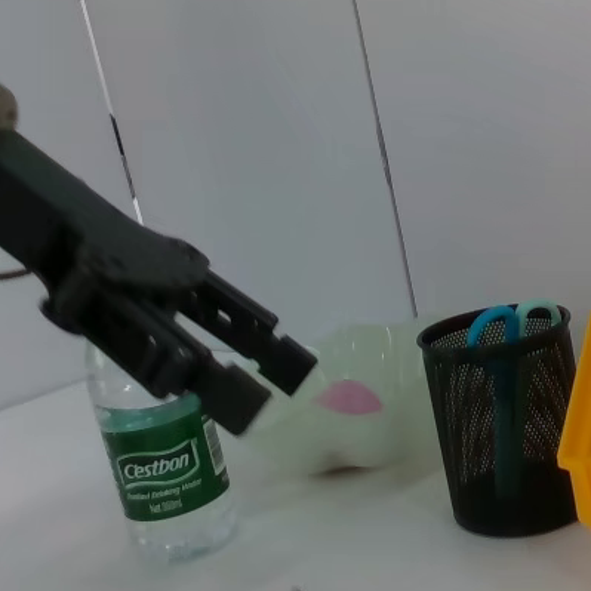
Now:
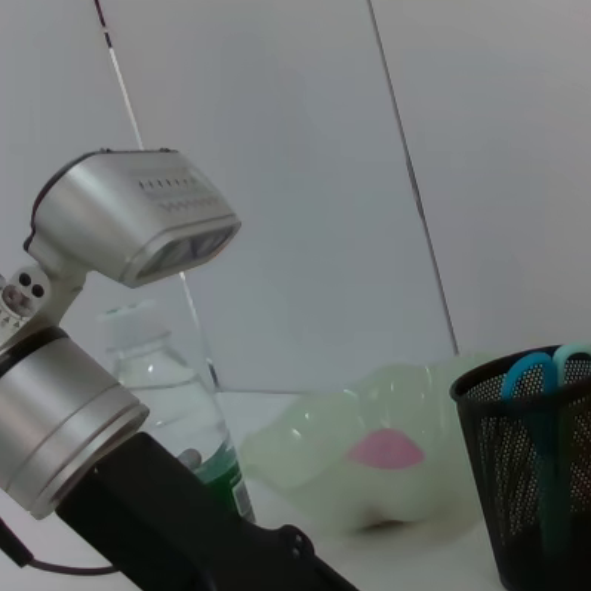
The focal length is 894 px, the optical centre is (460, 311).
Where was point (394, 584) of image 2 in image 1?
[354, 521]
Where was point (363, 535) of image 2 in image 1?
[324, 478]
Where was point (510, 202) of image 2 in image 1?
[475, 171]
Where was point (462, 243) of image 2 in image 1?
[426, 209]
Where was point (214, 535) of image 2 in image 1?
moved
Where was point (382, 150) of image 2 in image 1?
[352, 115]
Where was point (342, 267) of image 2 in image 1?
[306, 228]
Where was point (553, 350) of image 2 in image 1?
[514, 306]
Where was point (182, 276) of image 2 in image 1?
hidden
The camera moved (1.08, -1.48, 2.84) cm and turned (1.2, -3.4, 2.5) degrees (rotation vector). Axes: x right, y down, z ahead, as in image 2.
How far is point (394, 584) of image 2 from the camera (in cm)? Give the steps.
Same point in image 1: (354, 521)
Lens distortion: small
With the camera's turn undone = (354, 521) rotated by (-1.2, 3.4, -2.5) degrees = (417, 543)
Parallax in y = 543 - 584 = -41 px
Pixels from centre = 543 - 311 = 232 px
Depth = (focal length × move down - pixels from centre × move ahead) / parallax = (894 × (-1.48) - 232 × 2.84) / (-41) = (-1323.12 - 658.88) / (-41) = -1982 / (-41) = 48.3 cm
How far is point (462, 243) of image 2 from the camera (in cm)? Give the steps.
Same point in image 1: (426, 209)
Lens distortion: small
With the camera's turn undone = (426, 209) rotated by (-1.2, 3.4, -2.5) degrees = (475, 228)
Parallax in y = 228 - 243 = -15 px
Pixels from centre = 228 - 311 = -83 px
Depth = (focal length × move down - pixels from centre × move ahead) / parallax = (894 × (-1.48) - (-83) × 2.84) / (-15) = (-1323.12 - (-235.72)) / (-15) = -1087.4 / (-15) = 72.5 cm
